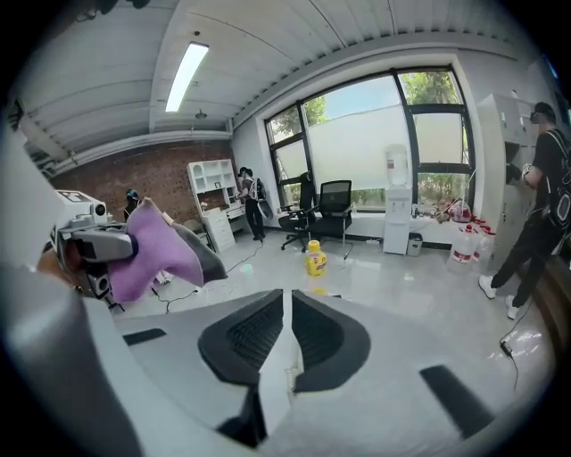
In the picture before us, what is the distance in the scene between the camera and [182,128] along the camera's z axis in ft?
7.124

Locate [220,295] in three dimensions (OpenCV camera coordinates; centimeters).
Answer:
(-78.7, 84.5, 137.9)

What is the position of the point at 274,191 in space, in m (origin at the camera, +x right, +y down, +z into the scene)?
(-0.305, -0.775, 3.067)

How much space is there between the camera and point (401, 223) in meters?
1.317

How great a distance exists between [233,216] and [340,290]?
253.8 centimetres

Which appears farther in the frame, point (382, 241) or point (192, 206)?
point (192, 206)

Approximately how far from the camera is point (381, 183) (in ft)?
5.985

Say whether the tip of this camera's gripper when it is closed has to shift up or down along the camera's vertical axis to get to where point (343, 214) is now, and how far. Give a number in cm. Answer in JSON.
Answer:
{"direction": "up", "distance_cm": 16.6}

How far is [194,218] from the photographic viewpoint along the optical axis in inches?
106.38

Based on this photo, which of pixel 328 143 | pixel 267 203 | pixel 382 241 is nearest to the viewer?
pixel 382 241

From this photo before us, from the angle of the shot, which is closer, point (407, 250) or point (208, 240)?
point (407, 250)

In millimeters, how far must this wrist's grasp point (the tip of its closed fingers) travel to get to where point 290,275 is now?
1599

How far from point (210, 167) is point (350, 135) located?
2.905 m

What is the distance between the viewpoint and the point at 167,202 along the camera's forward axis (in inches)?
87.87

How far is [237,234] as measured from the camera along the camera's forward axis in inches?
137.37

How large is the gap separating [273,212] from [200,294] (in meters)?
2.239

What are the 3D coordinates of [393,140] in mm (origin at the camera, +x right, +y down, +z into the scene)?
(1558, -1229, 1457)

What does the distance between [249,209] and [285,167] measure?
4.003ft

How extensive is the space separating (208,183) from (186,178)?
536 mm

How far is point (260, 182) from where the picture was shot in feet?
9.474

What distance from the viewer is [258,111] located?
231.2 cm

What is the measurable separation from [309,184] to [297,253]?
3.561 feet

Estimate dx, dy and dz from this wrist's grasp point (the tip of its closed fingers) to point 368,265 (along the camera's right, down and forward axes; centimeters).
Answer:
(98.9, 44.2, 132.5)

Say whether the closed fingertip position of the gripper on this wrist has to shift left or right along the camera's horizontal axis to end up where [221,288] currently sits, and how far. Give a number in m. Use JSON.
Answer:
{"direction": "left", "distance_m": 0.826}

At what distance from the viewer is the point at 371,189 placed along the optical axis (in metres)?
1.963

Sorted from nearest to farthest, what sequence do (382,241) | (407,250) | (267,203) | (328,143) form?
(407,250) < (382,241) < (328,143) < (267,203)

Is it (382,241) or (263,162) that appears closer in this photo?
(382,241)
